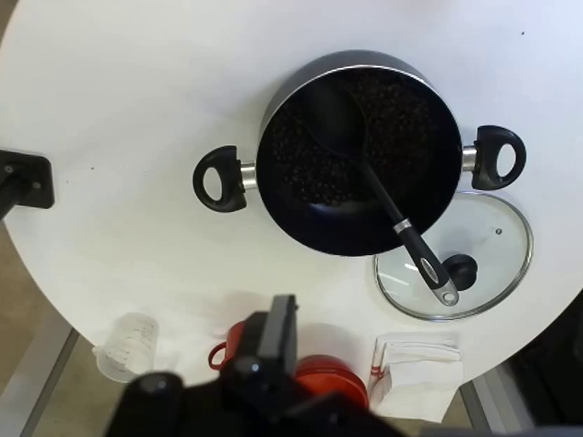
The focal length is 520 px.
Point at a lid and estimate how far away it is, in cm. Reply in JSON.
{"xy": [477, 238], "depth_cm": 78.7}
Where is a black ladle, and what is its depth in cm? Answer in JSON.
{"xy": [333, 117], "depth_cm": 65.9}
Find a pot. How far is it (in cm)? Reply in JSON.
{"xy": [342, 227], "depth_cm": 73.3}
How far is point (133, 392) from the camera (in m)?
0.105
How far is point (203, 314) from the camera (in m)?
0.840
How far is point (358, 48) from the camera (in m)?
0.625
